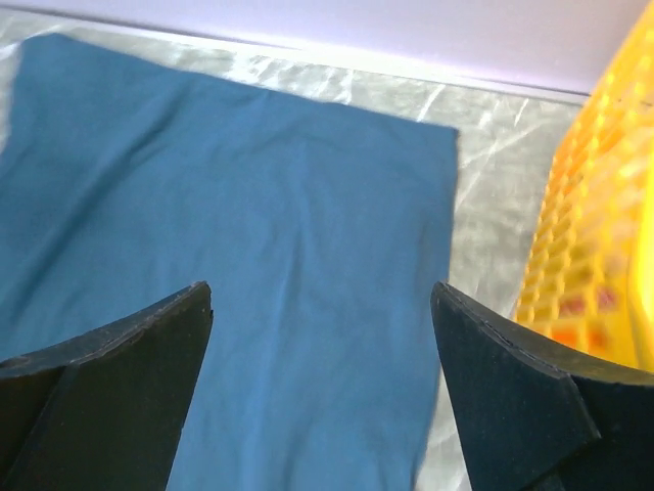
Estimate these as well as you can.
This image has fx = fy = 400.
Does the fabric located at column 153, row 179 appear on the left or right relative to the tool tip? left
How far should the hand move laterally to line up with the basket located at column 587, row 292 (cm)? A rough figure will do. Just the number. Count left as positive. -13
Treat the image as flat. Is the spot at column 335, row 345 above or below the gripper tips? below
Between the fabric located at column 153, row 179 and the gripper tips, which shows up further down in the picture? the gripper tips
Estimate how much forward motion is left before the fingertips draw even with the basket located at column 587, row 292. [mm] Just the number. 27
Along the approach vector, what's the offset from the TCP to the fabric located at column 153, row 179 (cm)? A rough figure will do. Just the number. 22
